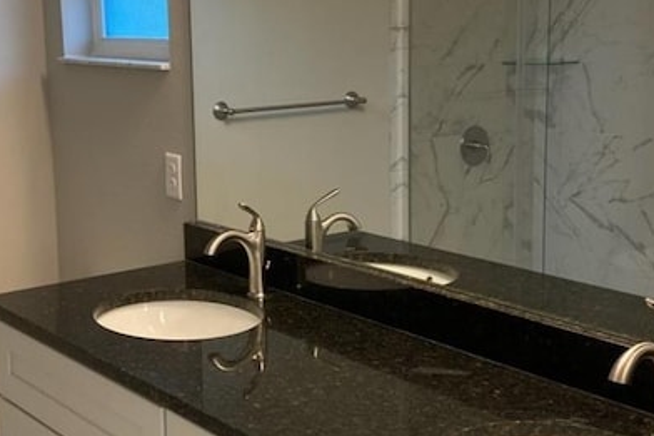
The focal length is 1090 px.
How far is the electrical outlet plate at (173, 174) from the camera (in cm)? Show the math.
Opposite edges: (172, 152), (174, 200)
Actual span ≈ 12.1 cm
Apparent span = sqrt((174 - 172)^2 + (200 - 152)^2) = 48 px
Distance from the camera = focal length * actual span / apparent span = 1090 * 12.1 / 48 = 274.8 cm
